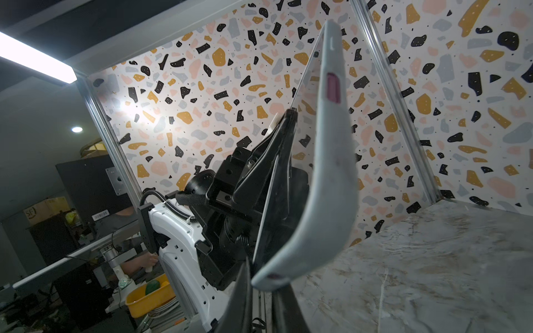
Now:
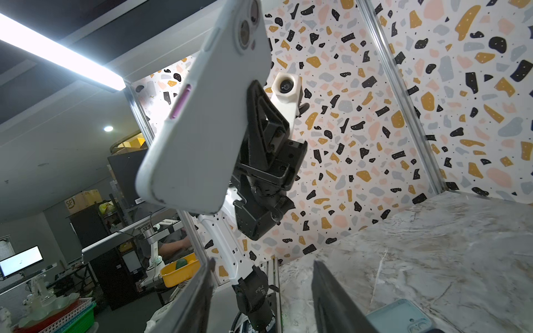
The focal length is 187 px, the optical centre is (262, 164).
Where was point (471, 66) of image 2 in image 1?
[475, 65]
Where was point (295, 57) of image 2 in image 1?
[282, 53]
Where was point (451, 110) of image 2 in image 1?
[450, 113]
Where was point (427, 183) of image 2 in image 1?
[421, 190]
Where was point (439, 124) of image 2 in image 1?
[436, 129]
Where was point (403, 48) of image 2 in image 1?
[397, 46]
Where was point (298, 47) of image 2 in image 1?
[285, 41]
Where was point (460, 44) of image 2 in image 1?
[463, 40]
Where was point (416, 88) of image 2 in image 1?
[411, 90]
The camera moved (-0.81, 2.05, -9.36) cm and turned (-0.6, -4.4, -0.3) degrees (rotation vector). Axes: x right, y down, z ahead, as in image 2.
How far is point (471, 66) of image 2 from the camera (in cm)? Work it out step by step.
In image 1: (475, 65)
Lens distortion: small, but non-square pixels can throw off triangulation
Depth ≈ 51.9 cm
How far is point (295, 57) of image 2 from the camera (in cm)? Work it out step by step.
In image 1: (282, 53)
Lens distortion: small, but non-square pixels can throw off triangulation
Depth ≈ 81.5 cm
